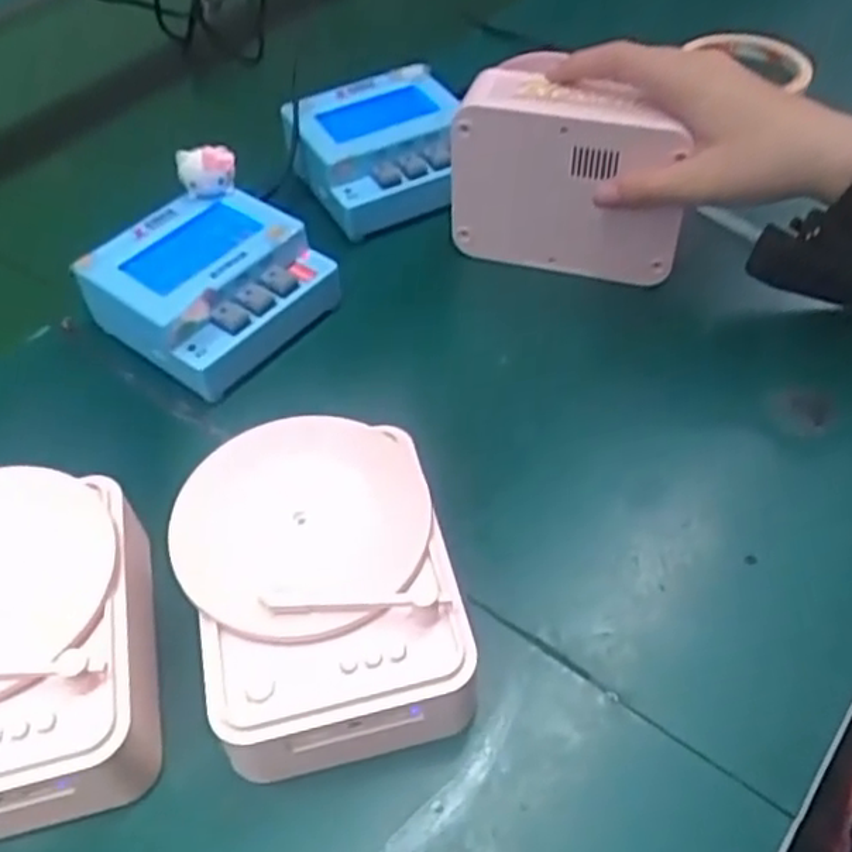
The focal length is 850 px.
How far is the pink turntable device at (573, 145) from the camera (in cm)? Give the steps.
Edge pixels: (451, 148), (690, 148)
Actual size ≈ 13.1 cm
Size in pixels = 690 - 451 = 239 px
Depth = focal length * actual size / size in pixels = 850 * 13.1 / 239 = 46.6 cm
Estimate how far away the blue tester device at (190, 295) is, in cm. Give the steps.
Edge pixels: (130, 349), (294, 217)
Actual size ≈ 11.4 cm
Size in pixels = sqrt((294 - 130)^2 + (349 - 217)^2) = 211 px
Depth = focal length * actual size / size in pixels = 850 * 11.4 / 211 = 45.9 cm
